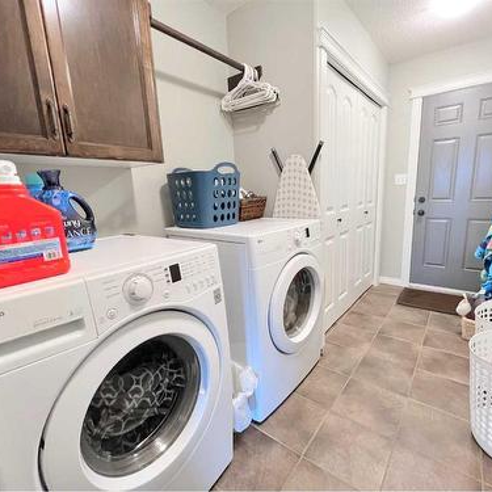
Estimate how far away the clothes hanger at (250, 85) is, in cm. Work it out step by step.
Edges: (221, 99), (279, 98)
True span ≈ 35.4 cm
Span in the image = √((279 - 221)² + (99 - 98)²) = 58 px
Focal length ≈ 270 px
Distance = focal length · true span / span in the image = 270 · 35.4 / 58 = 164.8 cm
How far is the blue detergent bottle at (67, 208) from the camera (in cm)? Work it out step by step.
Edges: (43, 169), (91, 248)
True span ≈ 31.7 cm
Span in the image = √((91 - 43)² + (248 - 169)²) = 92 px
Distance = focal length · true span / span in the image = 270 · 31.7 / 92 = 93.0 cm
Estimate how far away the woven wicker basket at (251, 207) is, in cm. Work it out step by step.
Edges: (239, 208), (265, 208)
True span ≈ 16.2 cm
Span in the image = 265 - 239 = 26 px
Distance = focal length · true span / span in the image = 270 · 16.2 / 26 = 168.2 cm
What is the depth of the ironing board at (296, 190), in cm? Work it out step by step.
Edges: (296, 154), (296, 218)
True span ≈ 39.0 cm
Span in the image = 218 - 154 = 64 px
Distance = focal length · true span / span in the image = 270 · 39.0 / 64 = 164.5 cm
